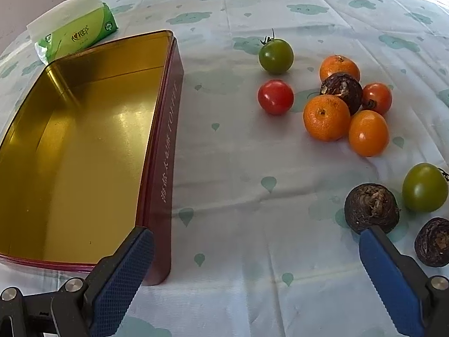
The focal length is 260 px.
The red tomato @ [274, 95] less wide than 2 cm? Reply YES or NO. NO.
